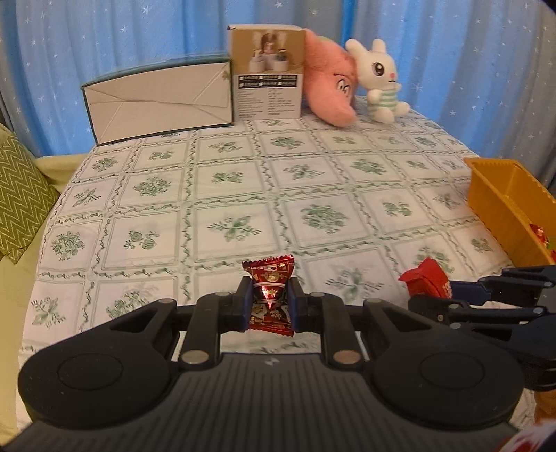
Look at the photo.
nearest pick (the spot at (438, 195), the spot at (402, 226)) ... The spot at (402, 226)
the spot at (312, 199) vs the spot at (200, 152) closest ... The spot at (312, 199)
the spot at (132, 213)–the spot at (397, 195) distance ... 33.8 cm
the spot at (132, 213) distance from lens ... 27.8 cm
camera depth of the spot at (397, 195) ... 31.9 cm
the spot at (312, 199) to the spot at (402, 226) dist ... 11.3 cm
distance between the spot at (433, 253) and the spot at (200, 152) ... 34.9 cm
